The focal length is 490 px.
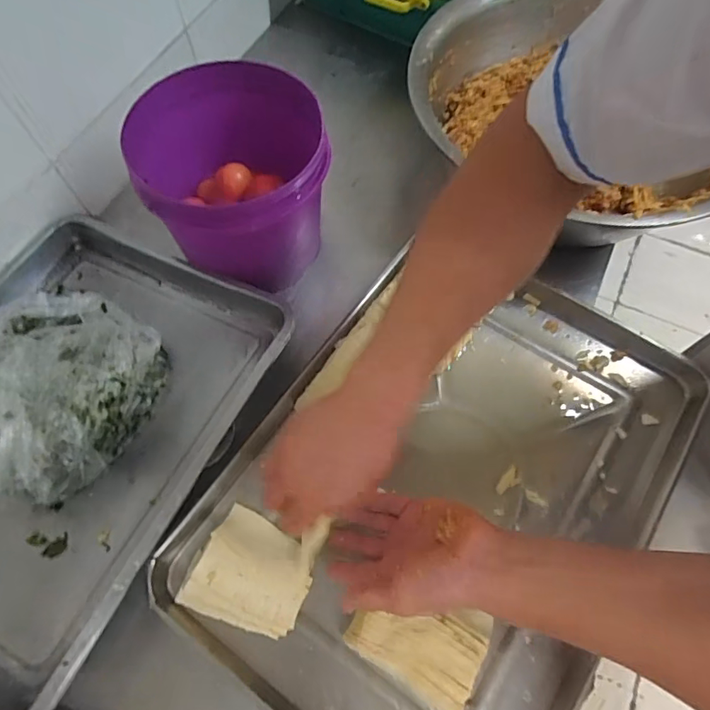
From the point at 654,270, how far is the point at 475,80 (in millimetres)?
1438

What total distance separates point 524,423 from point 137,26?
1.227m

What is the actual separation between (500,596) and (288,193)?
0.414m

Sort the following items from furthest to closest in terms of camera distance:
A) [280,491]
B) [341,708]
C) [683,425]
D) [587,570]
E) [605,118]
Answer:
[683,425]
[341,708]
[280,491]
[587,570]
[605,118]

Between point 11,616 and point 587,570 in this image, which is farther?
point 11,616

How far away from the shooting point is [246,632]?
19.55 inches

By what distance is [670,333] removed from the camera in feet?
4.708

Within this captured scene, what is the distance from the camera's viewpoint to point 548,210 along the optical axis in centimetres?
37.3

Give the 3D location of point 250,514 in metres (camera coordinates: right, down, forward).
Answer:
(-0.116, 0.176, 0.539)

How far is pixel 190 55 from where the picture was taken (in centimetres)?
82.9

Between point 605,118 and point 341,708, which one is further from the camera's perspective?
point 341,708

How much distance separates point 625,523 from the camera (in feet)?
1.804

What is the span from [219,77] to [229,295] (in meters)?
0.258

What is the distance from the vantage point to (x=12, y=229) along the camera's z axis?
2.082 feet

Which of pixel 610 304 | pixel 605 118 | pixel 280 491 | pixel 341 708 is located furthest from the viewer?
pixel 610 304

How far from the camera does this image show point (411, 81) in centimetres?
63.3

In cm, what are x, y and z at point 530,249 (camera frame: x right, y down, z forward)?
(13.5, -8.1, 38.1)

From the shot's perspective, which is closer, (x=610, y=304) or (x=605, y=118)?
(x=605, y=118)

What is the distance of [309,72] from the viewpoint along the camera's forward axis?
85.9 centimetres

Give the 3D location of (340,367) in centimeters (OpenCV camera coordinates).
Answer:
(-1.8, 1.6, 57.7)

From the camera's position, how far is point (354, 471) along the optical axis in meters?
0.383

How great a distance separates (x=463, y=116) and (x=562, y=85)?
1.539ft

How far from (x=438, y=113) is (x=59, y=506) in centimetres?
75.0
